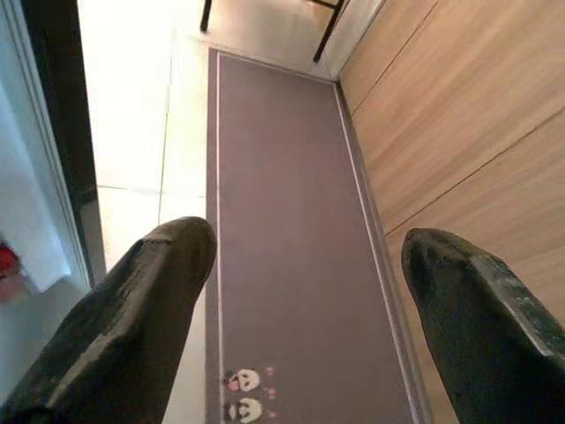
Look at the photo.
Input: Please report the distance between the lens and the spot at pixel (432, 308). (in centimetres) Return JSON.
Output: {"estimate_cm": 8.5}
Input: Distance of the spot at pixel (347, 136) from the lens? (in centimetres) Return JSON.
Output: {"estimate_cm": 117.2}
Input: Based on this photo, what's the distance between the spot at pixel (372, 155) and the spot at pixel (432, 308)? (in centimetres) Return JSON.
Output: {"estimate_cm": 118.9}
